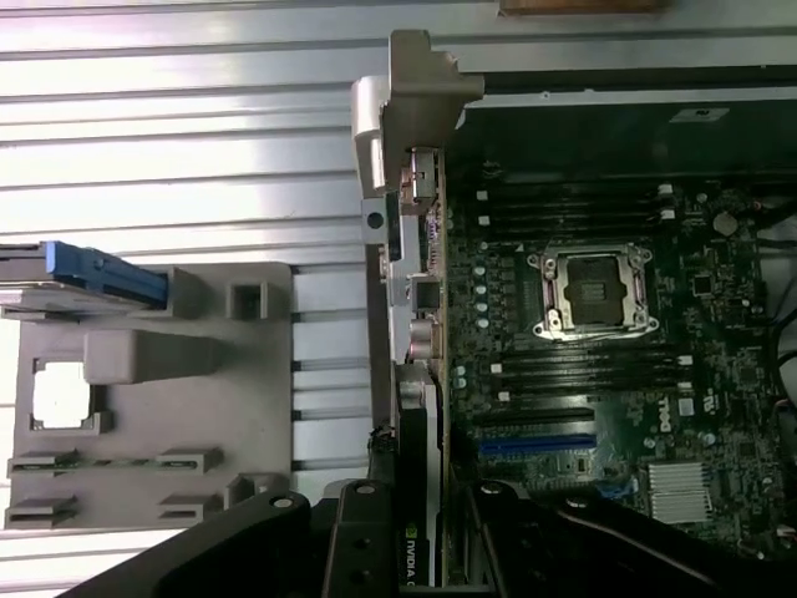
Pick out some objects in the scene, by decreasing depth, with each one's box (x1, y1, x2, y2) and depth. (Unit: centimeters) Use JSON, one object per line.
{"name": "green computer motherboard", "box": [446, 177, 792, 558], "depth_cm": 38.7}
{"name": "silver heat sink", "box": [649, 462, 711, 524], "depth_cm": 37.5}
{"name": "white CPU chip", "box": [32, 361, 91, 429], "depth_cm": 37.4}

